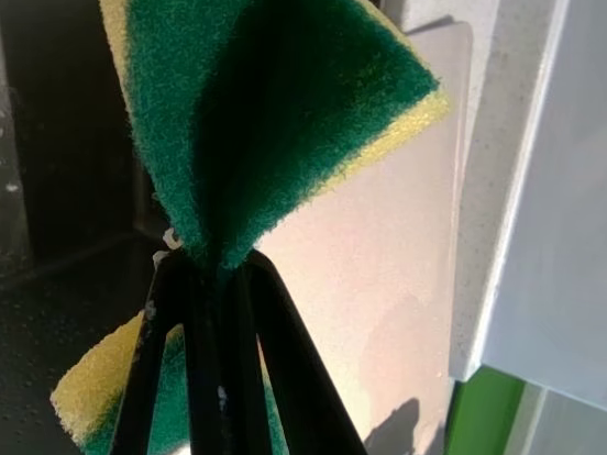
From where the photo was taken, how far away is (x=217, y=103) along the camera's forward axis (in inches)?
4.50

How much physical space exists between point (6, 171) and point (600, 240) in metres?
0.46

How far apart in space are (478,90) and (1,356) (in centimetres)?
41.9

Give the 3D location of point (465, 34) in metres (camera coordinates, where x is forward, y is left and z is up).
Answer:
(0.551, -0.109, 0.133)

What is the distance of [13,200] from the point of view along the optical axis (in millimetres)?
496

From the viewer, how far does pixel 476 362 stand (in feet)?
2.28

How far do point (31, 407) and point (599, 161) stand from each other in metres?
0.45

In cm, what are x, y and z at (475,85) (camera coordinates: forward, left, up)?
(61.1, -12.9, 10.8)

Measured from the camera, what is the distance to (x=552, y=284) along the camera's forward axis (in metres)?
0.65

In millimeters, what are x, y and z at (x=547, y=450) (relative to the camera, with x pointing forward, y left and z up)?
(1120, -352, -330)

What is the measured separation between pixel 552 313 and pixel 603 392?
0.08 m

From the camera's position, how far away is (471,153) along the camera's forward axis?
0.64 meters

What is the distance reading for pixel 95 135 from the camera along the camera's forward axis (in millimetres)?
548

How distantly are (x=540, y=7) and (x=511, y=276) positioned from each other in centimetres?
21.6

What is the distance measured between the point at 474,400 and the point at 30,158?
0.66 metres

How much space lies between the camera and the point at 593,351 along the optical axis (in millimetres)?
647

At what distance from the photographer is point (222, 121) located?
0.375 ft

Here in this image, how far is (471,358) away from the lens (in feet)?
2.22
